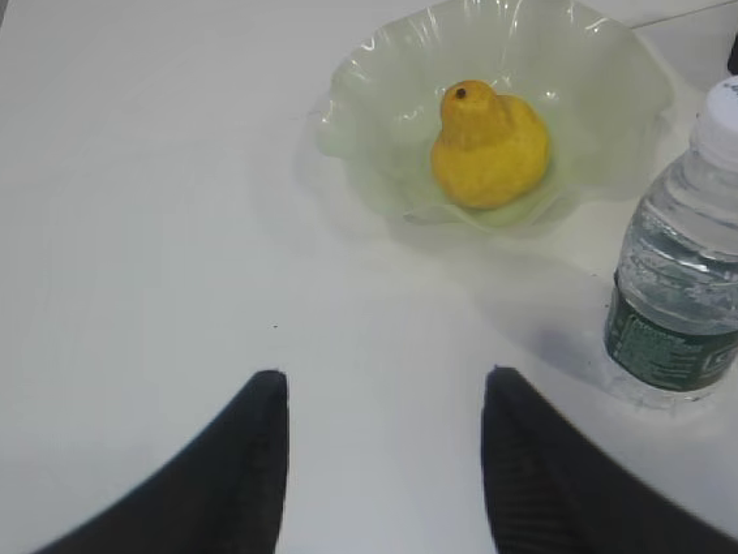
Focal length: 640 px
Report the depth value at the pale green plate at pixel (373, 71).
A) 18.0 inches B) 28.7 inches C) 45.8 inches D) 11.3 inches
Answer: A
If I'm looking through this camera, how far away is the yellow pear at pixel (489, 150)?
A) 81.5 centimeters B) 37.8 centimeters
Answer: B
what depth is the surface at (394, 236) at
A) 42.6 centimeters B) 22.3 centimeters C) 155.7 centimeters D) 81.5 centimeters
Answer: A
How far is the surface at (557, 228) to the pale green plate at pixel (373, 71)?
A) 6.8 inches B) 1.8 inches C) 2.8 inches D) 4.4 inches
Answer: A
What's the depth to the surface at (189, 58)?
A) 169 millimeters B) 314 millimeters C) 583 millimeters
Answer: C
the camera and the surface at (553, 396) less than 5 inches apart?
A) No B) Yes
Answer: A
